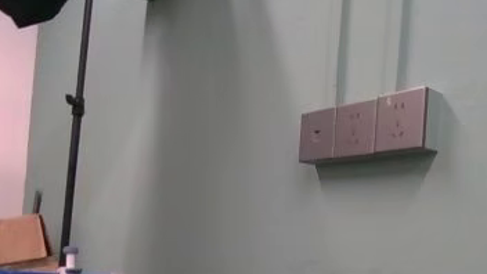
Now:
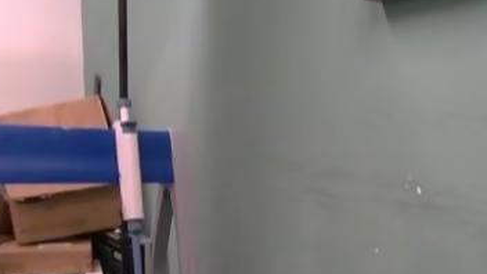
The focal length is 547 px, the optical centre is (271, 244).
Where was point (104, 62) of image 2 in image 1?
[47, 182]
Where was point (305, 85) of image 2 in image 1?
[243, 228]
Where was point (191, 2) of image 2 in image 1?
[139, 139]
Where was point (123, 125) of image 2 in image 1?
[68, 272]
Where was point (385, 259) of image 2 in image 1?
out of view
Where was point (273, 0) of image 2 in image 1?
[217, 149]
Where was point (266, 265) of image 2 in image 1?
out of view
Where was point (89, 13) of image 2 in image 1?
[36, 133]
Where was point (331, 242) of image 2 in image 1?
out of view
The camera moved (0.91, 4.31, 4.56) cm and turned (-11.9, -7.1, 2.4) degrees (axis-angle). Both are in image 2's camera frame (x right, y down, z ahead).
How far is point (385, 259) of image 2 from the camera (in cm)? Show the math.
Match in image 1: out of view, so can't triangulate
Estimated depth: about 92.0 cm
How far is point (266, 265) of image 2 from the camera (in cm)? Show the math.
Match in image 1: out of view, so can't triangulate
Estimated depth: about 125.4 cm
